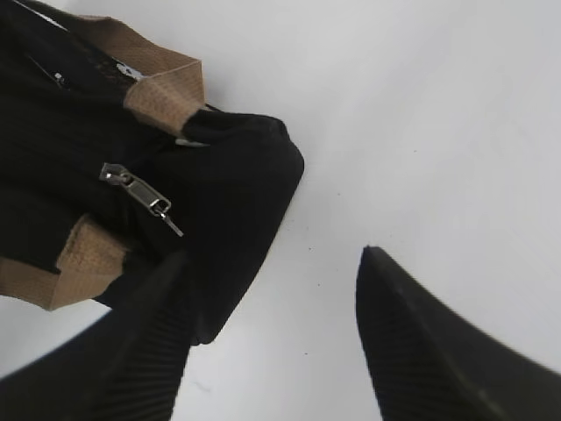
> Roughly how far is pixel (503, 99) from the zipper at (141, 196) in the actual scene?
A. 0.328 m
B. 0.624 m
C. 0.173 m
A. 0.328 m
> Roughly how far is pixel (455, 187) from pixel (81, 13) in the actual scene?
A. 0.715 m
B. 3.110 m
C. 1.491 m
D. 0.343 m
D. 0.343 m
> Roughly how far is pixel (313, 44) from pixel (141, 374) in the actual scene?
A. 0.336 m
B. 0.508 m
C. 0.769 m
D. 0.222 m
A. 0.336 m
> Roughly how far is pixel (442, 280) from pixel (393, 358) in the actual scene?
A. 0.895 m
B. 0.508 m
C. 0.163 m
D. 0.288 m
D. 0.288 m
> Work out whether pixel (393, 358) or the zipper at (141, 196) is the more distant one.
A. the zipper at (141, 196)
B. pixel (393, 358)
A. the zipper at (141, 196)
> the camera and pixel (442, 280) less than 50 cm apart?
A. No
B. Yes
B. Yes
